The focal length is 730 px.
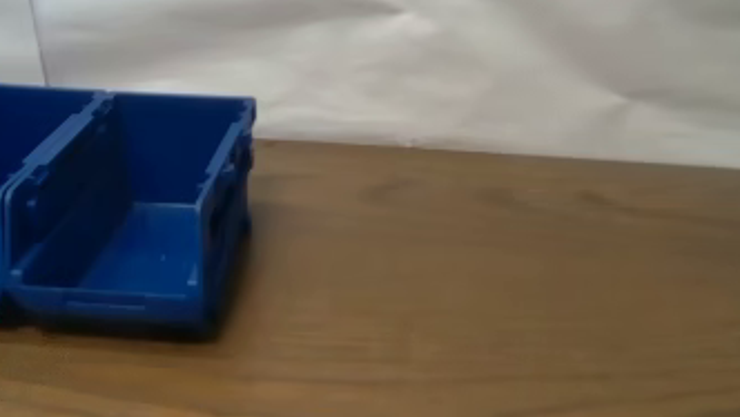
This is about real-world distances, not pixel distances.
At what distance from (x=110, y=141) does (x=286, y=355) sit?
0.613 feet

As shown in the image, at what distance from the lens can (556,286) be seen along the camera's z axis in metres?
0.45

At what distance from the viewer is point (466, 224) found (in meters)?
0.52

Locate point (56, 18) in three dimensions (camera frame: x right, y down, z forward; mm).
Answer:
(-247, -149, 575)

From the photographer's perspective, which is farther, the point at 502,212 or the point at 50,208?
the point at 502,212

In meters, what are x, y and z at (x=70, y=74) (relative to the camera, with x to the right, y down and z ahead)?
(-0.246, -0.109, 0.597)

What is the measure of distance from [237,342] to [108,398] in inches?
2.84

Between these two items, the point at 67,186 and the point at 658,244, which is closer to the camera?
the point at 67,186

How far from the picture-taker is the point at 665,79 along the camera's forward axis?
588 mm

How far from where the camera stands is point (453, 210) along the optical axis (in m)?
0.53

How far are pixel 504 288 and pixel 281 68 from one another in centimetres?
26.4

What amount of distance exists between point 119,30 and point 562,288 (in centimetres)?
39.0

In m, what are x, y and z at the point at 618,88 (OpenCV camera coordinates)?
(0.198, -0.096, 0.593)

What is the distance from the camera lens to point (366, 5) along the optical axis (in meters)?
0.56

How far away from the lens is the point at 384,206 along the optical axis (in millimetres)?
531

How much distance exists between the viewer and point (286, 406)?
0.34 metres

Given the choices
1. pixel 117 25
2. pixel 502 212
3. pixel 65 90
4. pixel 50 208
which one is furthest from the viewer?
pixel 117 25

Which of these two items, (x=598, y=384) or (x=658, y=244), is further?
(x=658, y=244)

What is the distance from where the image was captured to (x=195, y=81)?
0.60 m

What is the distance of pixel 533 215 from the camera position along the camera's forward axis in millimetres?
534

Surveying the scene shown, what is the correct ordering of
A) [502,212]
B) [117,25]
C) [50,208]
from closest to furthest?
[50,208] < [502,212] < [117,25]

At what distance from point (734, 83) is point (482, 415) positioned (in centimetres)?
39.2

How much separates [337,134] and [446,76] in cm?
10.2
